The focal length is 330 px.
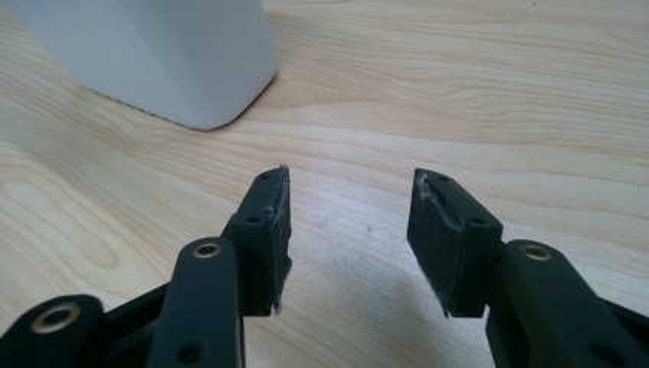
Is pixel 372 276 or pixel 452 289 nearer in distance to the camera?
pixel 452 289

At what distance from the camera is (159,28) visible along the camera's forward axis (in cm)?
13.2

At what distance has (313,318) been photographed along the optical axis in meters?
0.120

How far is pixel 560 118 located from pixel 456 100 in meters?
0.048

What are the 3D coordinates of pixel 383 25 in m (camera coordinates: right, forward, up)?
(0.040, 0.221, 0.106)

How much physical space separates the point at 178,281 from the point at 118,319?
1.5cm

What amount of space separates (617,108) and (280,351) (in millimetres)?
184

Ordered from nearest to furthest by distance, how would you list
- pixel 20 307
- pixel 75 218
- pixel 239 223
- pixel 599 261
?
pixel 239 223, pixel 599 261, pixel 20 307, pixel 75 218

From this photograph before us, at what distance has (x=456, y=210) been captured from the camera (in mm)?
78

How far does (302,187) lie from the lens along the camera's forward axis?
154 millimetres

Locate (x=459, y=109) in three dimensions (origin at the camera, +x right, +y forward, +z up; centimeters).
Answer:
(6.9, 16.8, 3.8)

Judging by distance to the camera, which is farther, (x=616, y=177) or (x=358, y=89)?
(x=358, y=89)

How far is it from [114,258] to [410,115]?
15.5 cm

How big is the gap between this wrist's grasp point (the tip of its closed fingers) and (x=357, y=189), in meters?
0.038

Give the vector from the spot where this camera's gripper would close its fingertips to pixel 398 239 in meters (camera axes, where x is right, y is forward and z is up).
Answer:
(0.021, 0.020, -0.016)

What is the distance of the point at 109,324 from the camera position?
0.199 feet

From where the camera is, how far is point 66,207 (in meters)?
0.167

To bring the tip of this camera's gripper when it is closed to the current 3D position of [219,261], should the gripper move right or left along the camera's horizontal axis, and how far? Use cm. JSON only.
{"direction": "left", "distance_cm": 3.0}

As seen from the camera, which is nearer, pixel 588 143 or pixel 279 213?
pixel 279 213

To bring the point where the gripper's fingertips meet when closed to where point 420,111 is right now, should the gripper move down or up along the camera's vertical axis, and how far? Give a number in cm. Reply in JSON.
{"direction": "up", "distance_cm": 4.4}

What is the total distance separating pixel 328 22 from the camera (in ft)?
0.763

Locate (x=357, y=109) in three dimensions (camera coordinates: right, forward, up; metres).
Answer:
(0.018, 0.179, 0.040)

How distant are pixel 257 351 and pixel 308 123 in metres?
0.111

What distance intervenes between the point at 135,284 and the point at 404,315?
0.109 m

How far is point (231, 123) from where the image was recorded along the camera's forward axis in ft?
0.612

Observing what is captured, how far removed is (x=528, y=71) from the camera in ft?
0.582

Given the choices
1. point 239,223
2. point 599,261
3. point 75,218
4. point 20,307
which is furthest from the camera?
point 75,218
